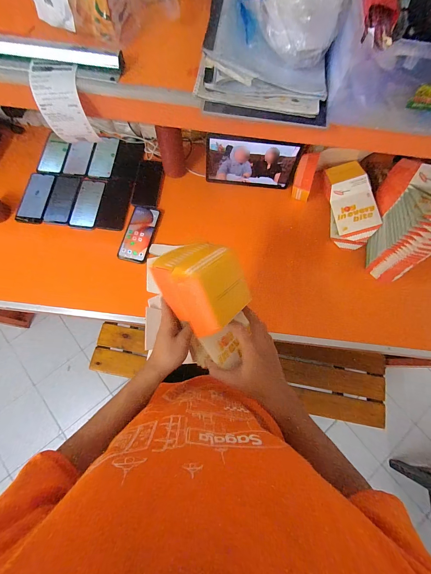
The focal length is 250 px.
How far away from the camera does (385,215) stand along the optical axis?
64.9 cm

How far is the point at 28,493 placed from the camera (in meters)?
0.281

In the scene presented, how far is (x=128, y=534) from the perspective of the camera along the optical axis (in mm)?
191

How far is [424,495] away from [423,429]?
0.286 meters

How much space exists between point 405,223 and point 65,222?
86.8cm

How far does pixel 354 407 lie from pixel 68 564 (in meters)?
1.039

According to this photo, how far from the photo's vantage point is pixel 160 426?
0.319 m

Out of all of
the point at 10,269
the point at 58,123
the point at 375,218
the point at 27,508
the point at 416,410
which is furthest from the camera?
the point at 416,410

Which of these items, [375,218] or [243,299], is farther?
[375,218]

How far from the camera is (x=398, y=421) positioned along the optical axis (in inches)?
48.83

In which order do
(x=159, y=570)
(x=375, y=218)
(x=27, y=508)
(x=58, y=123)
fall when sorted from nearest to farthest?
(x=159, y=570) → (x=27, y=508) → (x=58, y=123) → (x=375, y=218)

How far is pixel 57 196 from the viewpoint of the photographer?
722mm

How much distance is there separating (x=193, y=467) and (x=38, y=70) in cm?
63.2

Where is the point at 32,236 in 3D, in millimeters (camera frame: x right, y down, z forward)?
(-789, -219, 1094)

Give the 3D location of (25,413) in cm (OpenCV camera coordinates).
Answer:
(-97.5, 64.8, 130.6)

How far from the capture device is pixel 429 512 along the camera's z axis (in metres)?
1.085

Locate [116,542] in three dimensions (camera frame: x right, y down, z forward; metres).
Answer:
(-0.072, 0.187, 0.186)

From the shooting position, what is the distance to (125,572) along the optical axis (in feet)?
0.556

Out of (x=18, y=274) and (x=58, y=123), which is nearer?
(x=58, y=123)

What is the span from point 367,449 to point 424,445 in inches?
10.67

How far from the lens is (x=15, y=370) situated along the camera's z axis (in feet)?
4.332

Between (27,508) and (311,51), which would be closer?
(27,508)

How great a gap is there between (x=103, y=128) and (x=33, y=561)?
923 millimetres
